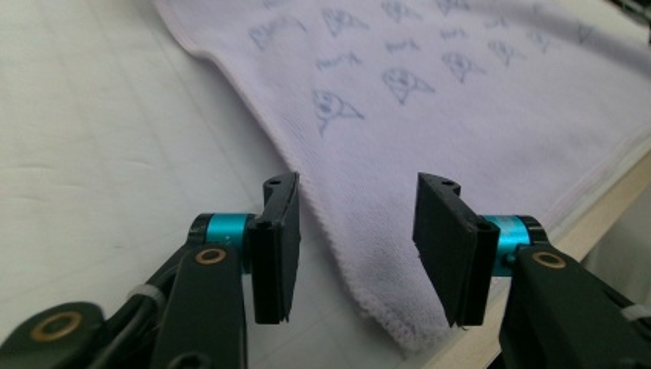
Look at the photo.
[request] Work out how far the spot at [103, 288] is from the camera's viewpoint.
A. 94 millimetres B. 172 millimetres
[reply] A.
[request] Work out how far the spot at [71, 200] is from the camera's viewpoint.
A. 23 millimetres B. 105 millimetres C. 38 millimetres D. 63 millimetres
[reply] B.
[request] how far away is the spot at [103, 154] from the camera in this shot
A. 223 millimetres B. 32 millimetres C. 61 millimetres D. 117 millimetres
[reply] D.
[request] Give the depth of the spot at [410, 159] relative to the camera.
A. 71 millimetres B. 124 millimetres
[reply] B.
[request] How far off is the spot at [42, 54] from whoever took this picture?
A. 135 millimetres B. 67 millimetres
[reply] A.
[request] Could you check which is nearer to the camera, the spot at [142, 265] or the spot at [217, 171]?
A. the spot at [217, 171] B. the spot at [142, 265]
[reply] B.
